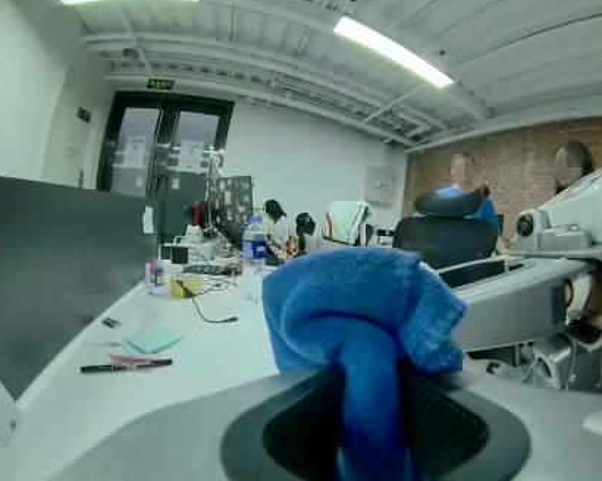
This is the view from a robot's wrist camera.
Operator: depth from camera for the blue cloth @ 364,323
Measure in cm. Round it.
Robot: About 9 cm.
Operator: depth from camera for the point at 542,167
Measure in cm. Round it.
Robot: About 151 cm.
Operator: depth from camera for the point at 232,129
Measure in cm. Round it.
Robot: About 335 cm.
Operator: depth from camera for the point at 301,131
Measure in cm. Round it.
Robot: About 355 cm.
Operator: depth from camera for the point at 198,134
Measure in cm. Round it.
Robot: About 331 cm.
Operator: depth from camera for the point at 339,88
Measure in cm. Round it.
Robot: About 259 cm.
